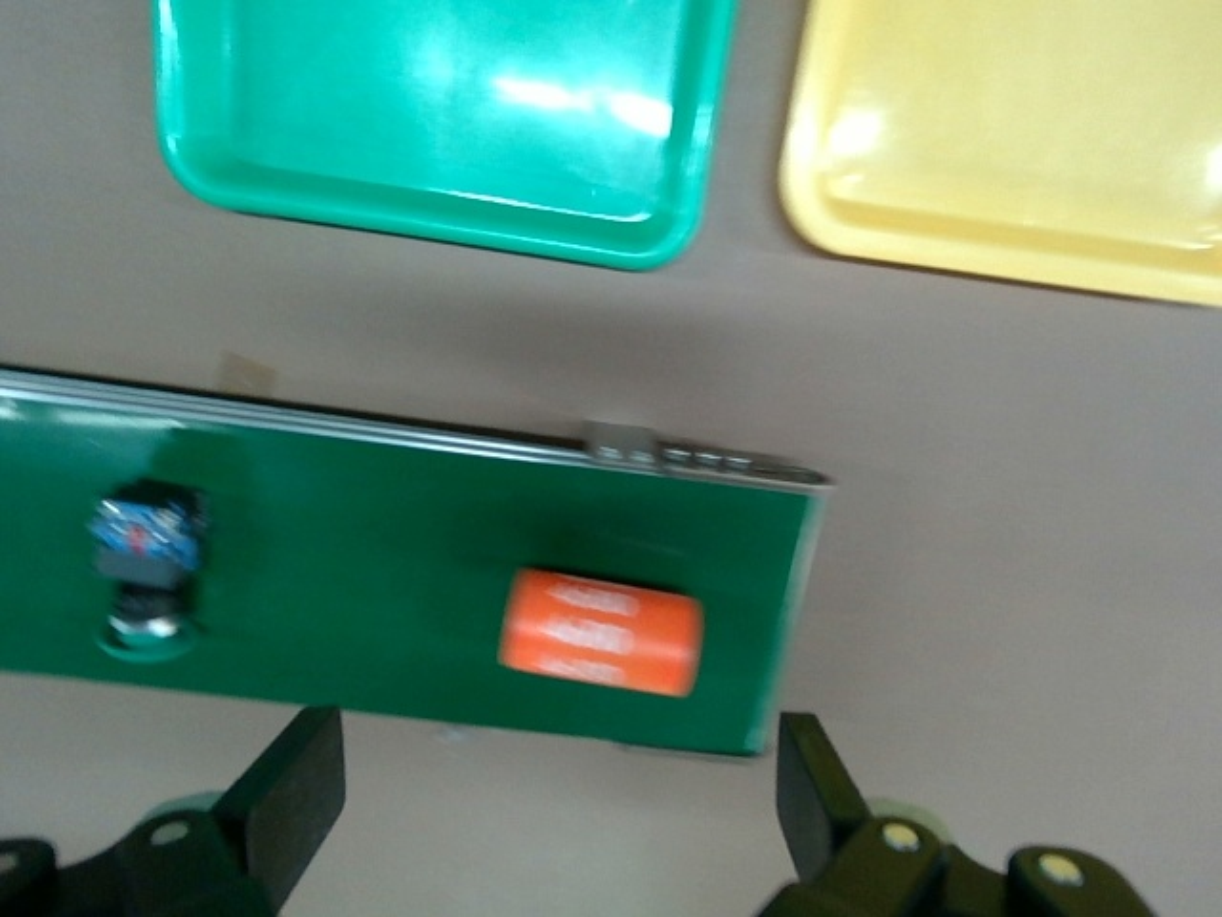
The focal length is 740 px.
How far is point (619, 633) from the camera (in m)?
0.323
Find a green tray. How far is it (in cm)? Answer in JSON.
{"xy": [524, 125], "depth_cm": 35.6}
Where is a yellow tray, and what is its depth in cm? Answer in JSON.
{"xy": [1016, 138], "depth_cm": 35.7}
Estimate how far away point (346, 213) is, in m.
0.351
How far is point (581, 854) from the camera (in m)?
0.501
